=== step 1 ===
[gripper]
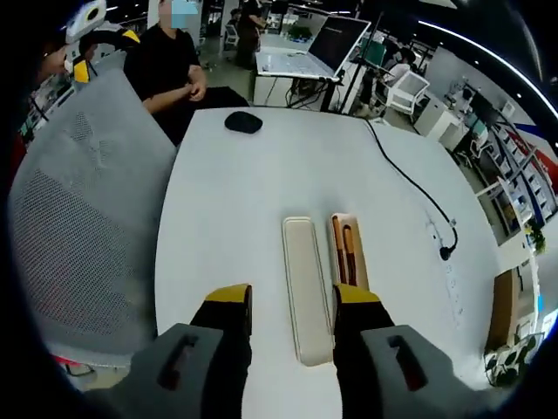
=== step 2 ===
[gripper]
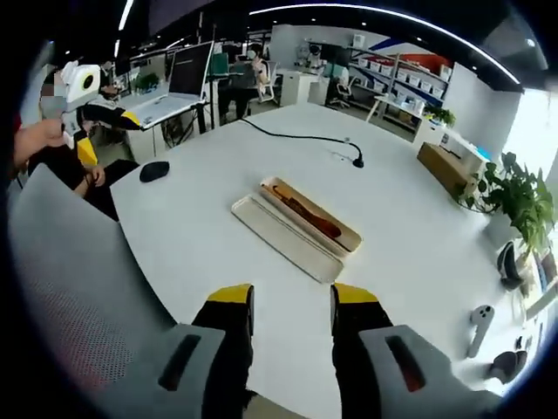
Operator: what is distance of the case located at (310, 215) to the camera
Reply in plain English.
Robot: It's roughly 362 millimetres from the lens.
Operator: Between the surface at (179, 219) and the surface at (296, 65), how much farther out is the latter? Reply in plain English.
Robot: I'd say 4076 millimetres.
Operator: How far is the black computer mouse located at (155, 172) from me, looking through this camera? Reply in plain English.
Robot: The black computer mouse located at (155, 172) sits about 404 millimetres away.
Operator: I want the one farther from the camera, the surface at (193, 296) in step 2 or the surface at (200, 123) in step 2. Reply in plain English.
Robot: The surface at (200, 123) in step 2, it's more distant.
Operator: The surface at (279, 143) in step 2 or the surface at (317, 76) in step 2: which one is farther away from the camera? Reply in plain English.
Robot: It would be the surface at (317, 76) in step 2.
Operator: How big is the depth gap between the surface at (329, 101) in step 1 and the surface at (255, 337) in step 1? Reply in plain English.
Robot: 546 millimetres farther.
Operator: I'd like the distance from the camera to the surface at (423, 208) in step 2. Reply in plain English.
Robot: I'd estimate 439 millimetres.
